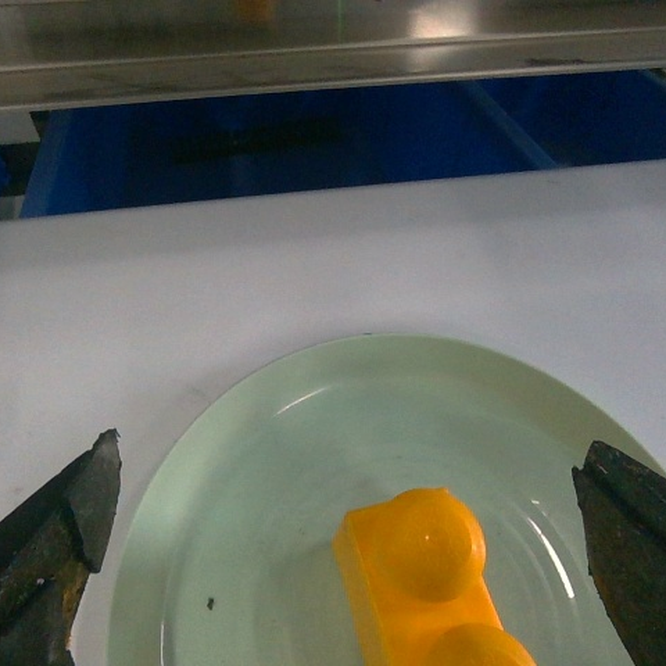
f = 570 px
Query: Is the orange-yellow block at [411, 551] less than 2 centimetres away from the gripper tips or not? Return a boolean.
Result: False
Query: After a 18 centimetres push forward along its pointing axis, is the end effector still shy of the green plate? Return a boolean.
Result: False
Query: how much left or right till im lined up with the green plate
I need it in cm.
Result: right 1.3
